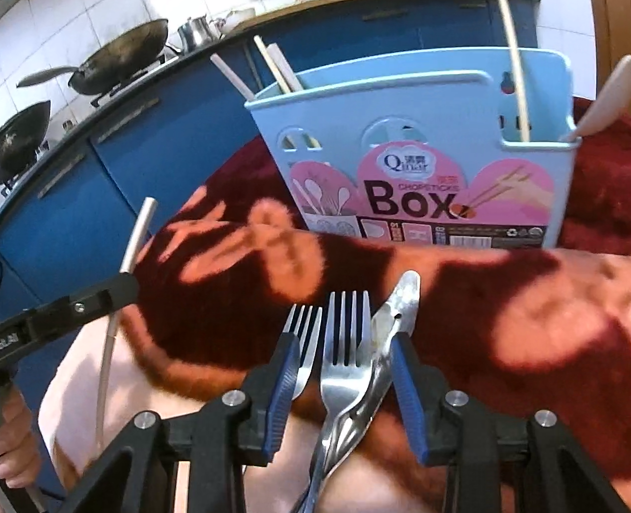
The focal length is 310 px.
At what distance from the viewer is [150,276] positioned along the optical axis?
269mm

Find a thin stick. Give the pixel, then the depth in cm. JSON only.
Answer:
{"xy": [511, 41], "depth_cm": 11.5}

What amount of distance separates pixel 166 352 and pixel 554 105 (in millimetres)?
298

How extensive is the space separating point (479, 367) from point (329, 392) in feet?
0.224

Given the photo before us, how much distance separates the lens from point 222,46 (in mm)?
501

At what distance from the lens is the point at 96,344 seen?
229 millimetres

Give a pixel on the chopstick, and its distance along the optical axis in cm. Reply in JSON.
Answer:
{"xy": [139, 236], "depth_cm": 16.5}

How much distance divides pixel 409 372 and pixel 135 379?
0.192m

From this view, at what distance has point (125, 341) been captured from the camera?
21.5 centimetres

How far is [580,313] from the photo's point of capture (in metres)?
0.108

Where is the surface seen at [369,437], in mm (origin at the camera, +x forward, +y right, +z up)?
(111, 21, -76)

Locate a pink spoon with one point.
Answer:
(609, 100)

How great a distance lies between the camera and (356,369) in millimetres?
129

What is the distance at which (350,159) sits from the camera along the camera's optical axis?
16.4 centimetres

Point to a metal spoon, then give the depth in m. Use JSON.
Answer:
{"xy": [399, 311], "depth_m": 0.147}

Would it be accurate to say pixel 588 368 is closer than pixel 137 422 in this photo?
No

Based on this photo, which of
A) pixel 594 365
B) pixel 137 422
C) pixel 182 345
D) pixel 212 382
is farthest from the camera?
pixel 182 345

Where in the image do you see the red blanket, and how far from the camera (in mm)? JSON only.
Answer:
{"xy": [591, 316], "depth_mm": 104}

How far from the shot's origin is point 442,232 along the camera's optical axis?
0.174 m

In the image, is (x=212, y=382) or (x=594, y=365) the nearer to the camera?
(x=594, y=365)

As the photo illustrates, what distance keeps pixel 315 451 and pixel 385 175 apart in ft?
0.462

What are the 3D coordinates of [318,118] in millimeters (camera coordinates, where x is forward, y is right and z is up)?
(153, 1, 74)
